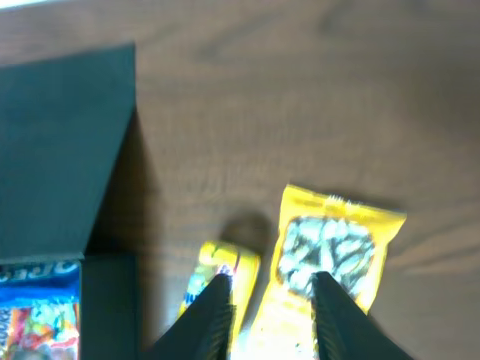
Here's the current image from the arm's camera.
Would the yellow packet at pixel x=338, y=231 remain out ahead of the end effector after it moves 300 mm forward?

No.

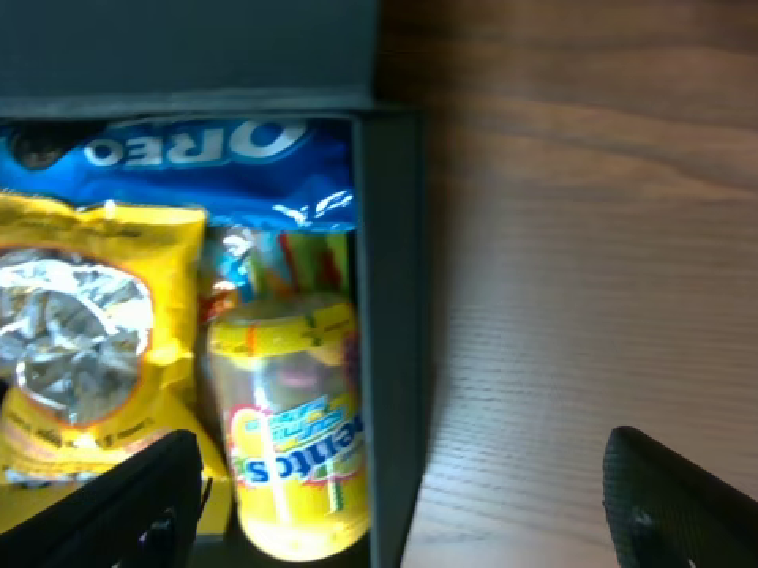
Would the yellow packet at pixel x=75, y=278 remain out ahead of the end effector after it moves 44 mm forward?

Yes.

